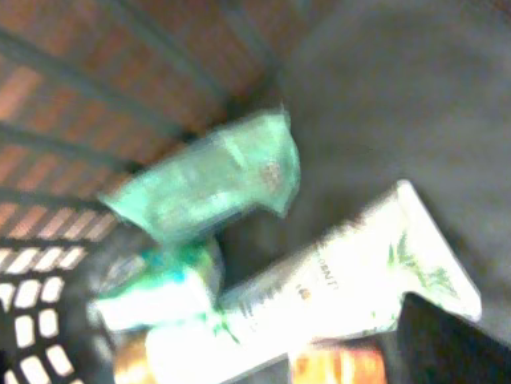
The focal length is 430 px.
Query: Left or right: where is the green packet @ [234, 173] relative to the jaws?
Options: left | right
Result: right
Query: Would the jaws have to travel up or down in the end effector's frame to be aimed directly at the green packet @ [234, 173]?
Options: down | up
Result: down
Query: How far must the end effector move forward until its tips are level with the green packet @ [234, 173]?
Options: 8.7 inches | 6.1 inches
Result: 6.1 inches
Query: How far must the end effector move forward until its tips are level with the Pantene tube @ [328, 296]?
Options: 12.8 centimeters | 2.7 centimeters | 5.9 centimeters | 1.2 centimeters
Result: 12.8 centimeters
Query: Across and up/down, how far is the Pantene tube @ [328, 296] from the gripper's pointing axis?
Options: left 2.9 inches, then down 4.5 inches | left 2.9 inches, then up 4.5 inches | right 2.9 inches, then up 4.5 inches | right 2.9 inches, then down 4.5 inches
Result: right 2.9 inches, then down 4.5 inches
